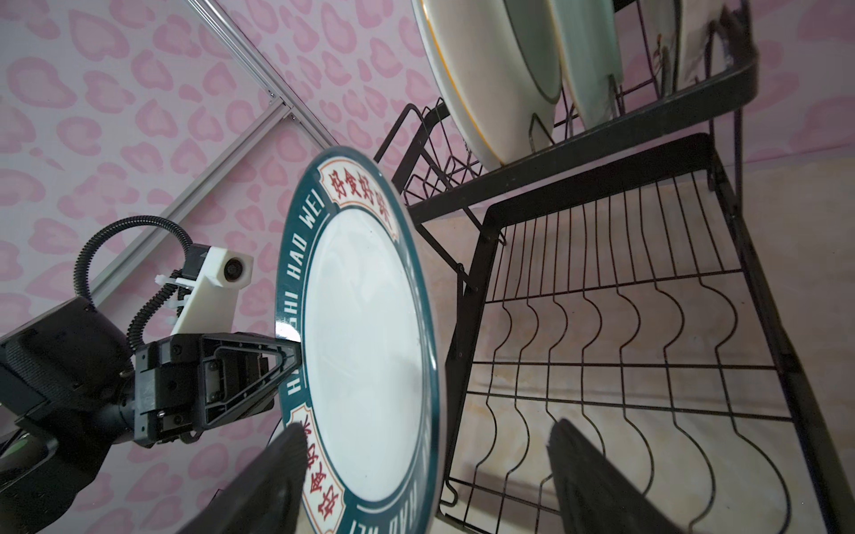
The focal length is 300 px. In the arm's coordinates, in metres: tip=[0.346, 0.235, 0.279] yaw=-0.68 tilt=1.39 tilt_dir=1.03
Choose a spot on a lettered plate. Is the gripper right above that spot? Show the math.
Lettered plate: at (363, 395)
Spot straight below the gripper: (427, 443)
Offset right in the image ≈ -0.063 m
Offset up in the image ≈ 0.047 m
Image right, in the arm's axes = (cos(yaw), sin(yaw)) = (cos(-0.68), sin(-0.68)) = (0.778, -0.629)
Image up, in the arm's axes = (-sin(yaw), cos(yaw)) = (0.629, 0.778)
Move = offset right · image right + offset up · image up = -0.063 · (0.778, -0.629) + 0.047 · (0.629, 0.778) = (-0.019, 0.076) m
New position = tip + move = (0.346, 0.235) + (-0.019, 0.076) = (0.327, 0.311) m
Distance to move = √((-0.019)² + 0.076²) = 0.078 m
Lined up (within 0.02 m)? 0.078 ≥ 0.02, so no
